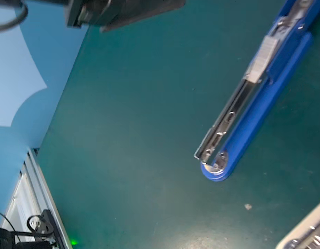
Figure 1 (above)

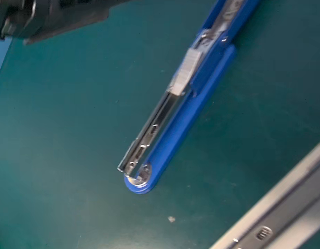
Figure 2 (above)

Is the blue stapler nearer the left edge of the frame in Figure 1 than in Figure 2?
no
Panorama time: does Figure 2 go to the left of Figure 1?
no
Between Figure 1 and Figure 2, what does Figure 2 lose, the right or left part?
left
